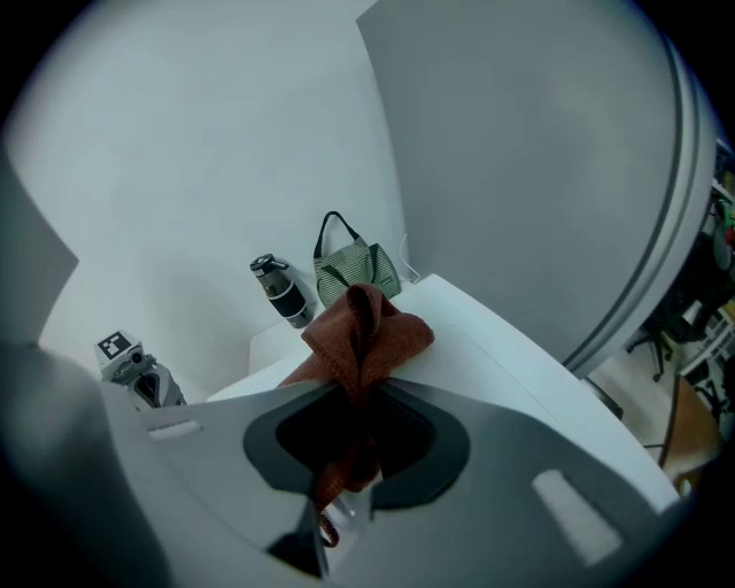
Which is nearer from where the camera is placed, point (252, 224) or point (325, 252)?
point (252, 224)

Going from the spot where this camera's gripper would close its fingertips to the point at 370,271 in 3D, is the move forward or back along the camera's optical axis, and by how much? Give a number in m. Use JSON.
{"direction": "forward", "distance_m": 0.344}

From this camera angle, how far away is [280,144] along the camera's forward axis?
33.0 centimetres

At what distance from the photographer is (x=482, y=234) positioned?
29.9cm

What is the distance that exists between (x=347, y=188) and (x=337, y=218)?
92 mm

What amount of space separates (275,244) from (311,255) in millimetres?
115

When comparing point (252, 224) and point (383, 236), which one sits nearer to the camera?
point (252, 224)

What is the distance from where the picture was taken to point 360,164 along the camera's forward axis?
1.415ft

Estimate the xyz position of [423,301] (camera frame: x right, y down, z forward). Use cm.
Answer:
(5.6, 1.1, 16.7)

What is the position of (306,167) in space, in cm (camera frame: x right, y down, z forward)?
(-15.8, -32.4, 38.5)

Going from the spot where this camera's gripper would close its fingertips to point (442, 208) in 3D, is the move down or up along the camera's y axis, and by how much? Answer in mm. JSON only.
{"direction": "up", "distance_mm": 232}

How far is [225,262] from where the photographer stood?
0.42 meters

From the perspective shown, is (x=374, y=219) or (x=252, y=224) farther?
(x=374, y=219)

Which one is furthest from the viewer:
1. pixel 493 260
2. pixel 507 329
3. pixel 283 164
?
pixel 283 164

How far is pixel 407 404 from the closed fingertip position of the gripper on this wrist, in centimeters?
4.5

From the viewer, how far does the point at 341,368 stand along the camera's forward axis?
3.69 inches

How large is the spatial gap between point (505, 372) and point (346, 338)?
0.12 metres

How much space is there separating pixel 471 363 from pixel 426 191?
0.37m

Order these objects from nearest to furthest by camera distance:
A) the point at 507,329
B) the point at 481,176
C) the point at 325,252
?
the point at 507,329 → the point at 481,176 → the point at 325,252

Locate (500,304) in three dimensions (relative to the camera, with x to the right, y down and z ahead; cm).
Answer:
(31.0, 3.4, 34.4)

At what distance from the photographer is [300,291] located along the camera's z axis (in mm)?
560

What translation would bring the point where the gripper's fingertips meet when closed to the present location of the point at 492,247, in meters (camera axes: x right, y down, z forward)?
(0.258, -0.139, 0.190)

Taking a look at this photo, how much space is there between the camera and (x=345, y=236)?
0.53 m

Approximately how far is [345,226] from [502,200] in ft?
1.36

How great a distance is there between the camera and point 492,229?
0.907 ft

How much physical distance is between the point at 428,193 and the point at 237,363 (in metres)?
0.90

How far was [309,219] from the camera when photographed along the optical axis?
463 mm
